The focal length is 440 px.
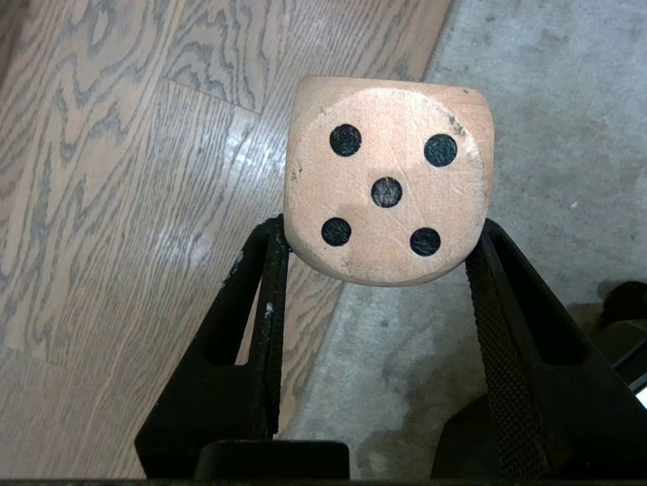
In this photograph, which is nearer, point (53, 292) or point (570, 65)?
point (570, 65)

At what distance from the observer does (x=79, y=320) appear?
22.60 inches

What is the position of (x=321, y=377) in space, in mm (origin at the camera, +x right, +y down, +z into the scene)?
(-2, 170, 555)

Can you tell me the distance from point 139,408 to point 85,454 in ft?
0.334

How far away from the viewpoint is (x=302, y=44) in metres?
0.519

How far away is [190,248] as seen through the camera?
552 millimetres

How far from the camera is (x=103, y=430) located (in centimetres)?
58.5

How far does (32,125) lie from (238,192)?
0.264m

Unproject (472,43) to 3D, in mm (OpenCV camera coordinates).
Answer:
(173, -232, 506)

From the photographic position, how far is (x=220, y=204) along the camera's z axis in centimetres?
54.5

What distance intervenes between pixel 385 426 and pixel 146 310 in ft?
1.113

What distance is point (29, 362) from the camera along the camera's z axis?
584 millimetres

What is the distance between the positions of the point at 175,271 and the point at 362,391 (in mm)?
279

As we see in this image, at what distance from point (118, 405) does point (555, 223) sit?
60.3 centimetres

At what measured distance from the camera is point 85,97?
538mm

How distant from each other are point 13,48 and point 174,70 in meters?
0.194

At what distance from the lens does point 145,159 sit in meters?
0.543

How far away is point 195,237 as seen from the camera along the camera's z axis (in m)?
0.551

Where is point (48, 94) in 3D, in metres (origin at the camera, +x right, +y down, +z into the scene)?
(-0.331, -0.179, 0.540)

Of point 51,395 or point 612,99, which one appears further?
point 51,395
